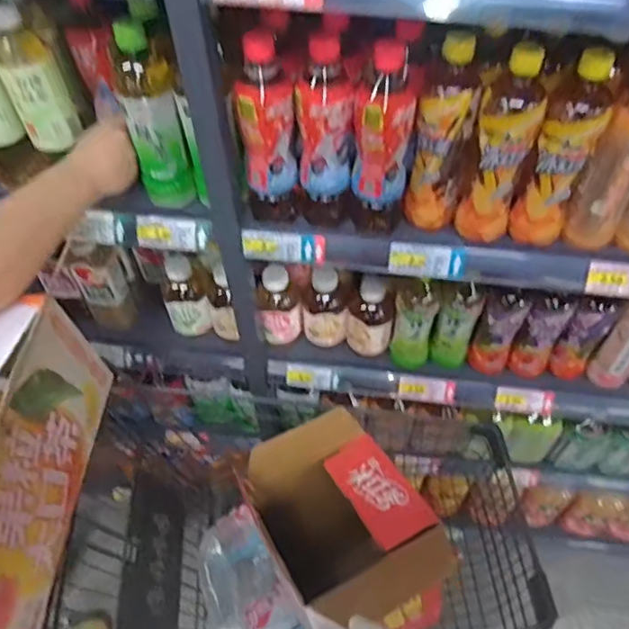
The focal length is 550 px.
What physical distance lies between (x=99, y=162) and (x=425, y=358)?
54.3 cm

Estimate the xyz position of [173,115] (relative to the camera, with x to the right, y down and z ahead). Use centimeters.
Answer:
(-15.8, -22.3, 65.6)

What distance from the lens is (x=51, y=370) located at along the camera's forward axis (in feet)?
1.954

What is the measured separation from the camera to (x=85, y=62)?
2.283 feet

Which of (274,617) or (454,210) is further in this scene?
(274,617)

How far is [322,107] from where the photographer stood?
1.934 feet

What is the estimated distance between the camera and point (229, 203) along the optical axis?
68.0cm

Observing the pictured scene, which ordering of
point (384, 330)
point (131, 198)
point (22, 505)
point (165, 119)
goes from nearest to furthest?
1. point (22, 505)
2. point (165, 119)
3. point (131, 198)
4. point (384, 330)

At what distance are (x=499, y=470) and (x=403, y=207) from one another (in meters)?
0.527

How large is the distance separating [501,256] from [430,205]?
0.433 feet

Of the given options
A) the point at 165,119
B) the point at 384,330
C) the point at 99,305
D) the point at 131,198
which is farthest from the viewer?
the point at 99,305

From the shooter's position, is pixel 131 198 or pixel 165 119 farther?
pixel 131 198

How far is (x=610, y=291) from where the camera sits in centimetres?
67.1

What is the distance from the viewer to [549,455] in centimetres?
106.6

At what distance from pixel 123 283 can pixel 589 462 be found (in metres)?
0.951

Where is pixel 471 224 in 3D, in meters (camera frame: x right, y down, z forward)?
(0.192, -0.108, 0.666)

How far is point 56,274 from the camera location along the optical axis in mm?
926

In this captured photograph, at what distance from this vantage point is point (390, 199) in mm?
662

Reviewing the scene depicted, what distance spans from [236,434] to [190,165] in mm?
623

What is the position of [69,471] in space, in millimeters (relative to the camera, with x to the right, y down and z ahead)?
(-269, 174, 605)

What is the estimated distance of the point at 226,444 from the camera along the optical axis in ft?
3.829

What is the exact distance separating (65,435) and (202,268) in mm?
416
